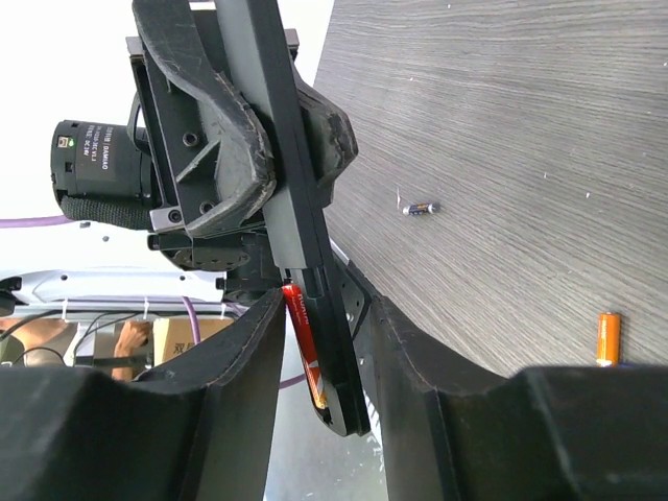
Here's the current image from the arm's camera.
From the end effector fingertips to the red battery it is 2 centimeters.
